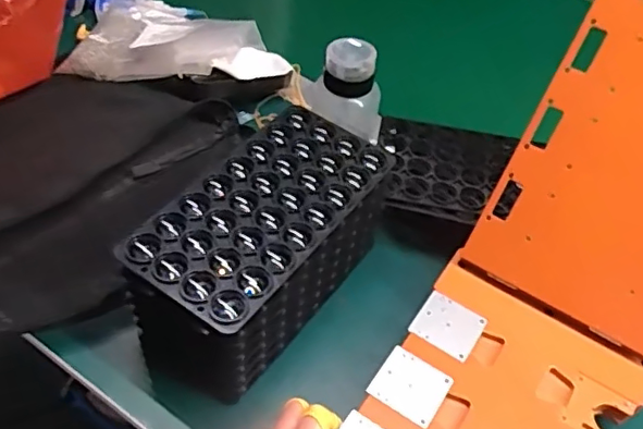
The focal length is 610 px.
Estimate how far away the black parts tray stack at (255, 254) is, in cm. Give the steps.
Opposite edges: (360, 138), (150, 369)
True size ≈ 23.7 cm
Size in pixels = sqrt((360 - 150)^2 + (369 - 138)^2) = 312 px
Depth = focal length * true size / size in pixels = 610 * 23.7 / 312 = 46.3 cm
